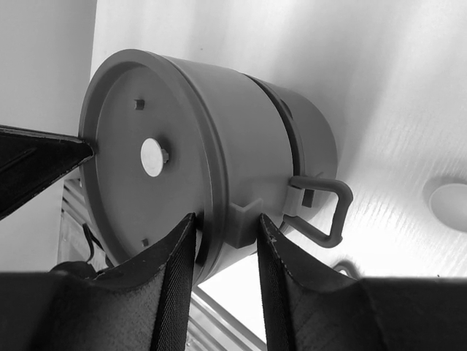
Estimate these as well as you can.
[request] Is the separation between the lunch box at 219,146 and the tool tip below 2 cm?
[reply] no
